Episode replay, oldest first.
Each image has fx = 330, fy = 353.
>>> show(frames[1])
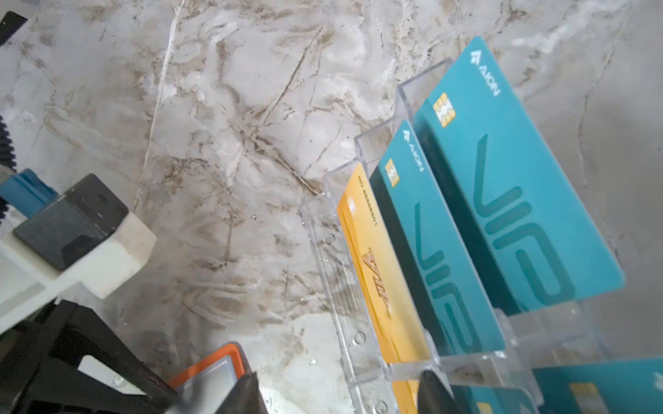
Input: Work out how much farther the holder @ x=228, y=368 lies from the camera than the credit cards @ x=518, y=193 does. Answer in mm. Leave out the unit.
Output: 124
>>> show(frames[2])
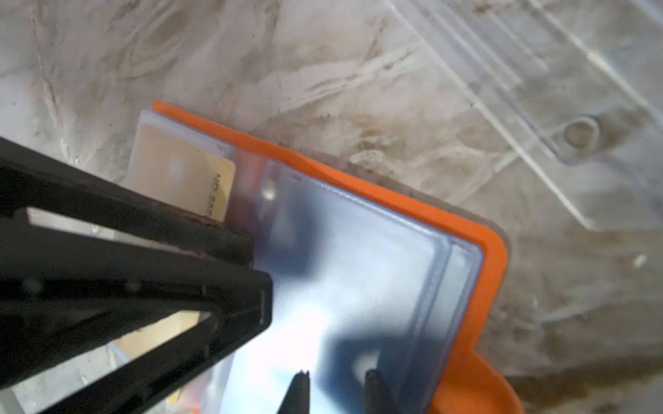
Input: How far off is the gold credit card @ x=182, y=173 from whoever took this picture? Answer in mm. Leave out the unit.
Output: 120
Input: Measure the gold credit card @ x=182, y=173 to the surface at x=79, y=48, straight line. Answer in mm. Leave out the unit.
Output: 120
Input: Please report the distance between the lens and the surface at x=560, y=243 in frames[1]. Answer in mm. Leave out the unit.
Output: 94
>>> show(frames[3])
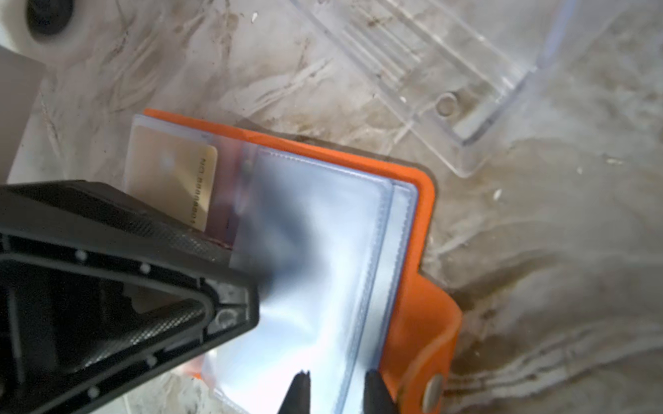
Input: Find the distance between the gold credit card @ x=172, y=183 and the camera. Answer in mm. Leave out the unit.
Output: 139
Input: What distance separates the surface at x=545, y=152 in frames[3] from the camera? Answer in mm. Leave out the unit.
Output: 90
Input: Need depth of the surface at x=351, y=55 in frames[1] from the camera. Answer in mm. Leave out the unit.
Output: 260
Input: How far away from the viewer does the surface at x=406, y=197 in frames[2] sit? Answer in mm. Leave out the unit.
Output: 96
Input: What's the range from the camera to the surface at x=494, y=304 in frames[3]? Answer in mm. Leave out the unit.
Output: 96
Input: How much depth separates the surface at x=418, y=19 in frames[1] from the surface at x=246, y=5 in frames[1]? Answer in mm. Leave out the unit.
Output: 58
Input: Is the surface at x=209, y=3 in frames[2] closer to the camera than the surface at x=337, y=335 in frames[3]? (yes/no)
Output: No.
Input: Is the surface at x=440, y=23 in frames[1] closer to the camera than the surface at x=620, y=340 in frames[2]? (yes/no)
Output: No.
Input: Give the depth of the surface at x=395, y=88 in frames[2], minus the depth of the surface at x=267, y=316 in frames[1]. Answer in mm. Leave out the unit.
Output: -132
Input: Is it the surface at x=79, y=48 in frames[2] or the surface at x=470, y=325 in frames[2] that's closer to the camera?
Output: surface at x=470, y=325 in frames[2]
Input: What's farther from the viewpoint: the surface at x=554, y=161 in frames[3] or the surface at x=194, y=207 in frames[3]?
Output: surface at x=194, y=207 in frames[3]
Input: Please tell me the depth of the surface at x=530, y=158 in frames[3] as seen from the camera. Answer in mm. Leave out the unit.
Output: 91
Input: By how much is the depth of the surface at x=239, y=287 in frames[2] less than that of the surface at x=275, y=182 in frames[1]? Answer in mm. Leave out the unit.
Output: 170
